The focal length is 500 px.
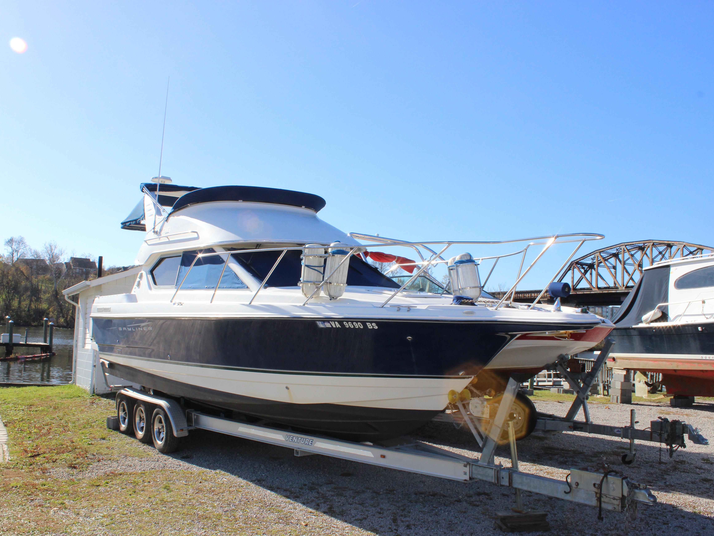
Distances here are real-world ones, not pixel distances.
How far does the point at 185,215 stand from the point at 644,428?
7693mm

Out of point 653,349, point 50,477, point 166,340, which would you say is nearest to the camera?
point 50,477

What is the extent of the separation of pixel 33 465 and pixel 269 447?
2544mm

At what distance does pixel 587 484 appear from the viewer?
3.31 metres

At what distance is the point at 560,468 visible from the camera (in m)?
5.44

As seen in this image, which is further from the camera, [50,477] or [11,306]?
[11,306]

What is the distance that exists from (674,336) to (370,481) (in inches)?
314

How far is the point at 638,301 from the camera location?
37.6 feet

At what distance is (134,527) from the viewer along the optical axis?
143 inches

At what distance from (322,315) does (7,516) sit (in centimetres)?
285

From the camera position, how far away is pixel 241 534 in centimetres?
356

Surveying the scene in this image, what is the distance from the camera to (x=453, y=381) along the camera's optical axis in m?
3.76

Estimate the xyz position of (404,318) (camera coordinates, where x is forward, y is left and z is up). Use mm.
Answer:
(3816, -358, -383)

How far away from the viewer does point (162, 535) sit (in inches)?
138

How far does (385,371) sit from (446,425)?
4.23 m

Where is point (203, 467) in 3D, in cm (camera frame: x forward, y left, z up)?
(526, 163, -212)

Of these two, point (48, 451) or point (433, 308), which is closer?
point (433, 308)

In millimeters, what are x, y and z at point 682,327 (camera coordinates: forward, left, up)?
(9816, -6255, -1149)

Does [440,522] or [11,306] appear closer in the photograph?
[440,522]

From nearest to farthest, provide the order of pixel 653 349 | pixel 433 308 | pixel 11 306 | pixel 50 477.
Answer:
pixel 433 308 → pixel 50 477 → pixel 653 349 → pixel 11 306

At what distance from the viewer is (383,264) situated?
291 inches

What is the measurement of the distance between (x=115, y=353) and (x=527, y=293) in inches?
1342

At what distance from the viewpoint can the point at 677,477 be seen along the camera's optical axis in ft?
17.0
